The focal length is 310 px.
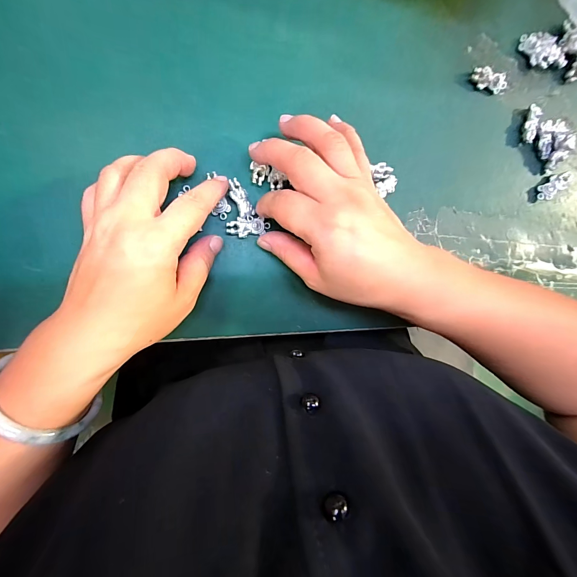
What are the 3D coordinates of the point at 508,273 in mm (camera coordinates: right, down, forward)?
(196, -13, 297)

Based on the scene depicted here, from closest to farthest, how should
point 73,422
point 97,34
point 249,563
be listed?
1. point 249,563
2. point 73,422
3. point 97,34

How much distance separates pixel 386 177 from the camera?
257mm

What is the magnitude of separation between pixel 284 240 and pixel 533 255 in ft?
0.782

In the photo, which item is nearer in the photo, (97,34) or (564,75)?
(97,34)

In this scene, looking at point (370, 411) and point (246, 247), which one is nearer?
point (370, 411)

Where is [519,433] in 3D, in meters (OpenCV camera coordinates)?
(0.118, 0.075, 0.169)

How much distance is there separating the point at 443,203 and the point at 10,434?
0.347 meters

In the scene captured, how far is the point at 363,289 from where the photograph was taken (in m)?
0.200

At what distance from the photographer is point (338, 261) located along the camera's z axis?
0.622 ft

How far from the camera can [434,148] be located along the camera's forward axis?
276mm

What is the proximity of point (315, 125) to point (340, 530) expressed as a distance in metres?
0.212

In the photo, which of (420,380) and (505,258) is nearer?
(420,380)

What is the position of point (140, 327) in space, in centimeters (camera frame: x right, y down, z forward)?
(-8.5, 2.3, 17.2)

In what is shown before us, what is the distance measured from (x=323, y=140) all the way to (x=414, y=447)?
0.180 metres

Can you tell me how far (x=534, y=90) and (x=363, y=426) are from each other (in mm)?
324

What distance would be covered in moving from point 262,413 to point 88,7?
0.948ft

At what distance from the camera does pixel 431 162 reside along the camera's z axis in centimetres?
27.7

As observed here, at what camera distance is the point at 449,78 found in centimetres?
26.9

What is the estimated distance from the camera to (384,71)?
0.257m

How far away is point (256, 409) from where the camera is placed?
16.2cm

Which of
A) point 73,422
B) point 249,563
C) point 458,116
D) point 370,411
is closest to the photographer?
point 249,563

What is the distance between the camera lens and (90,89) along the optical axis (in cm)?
21.0
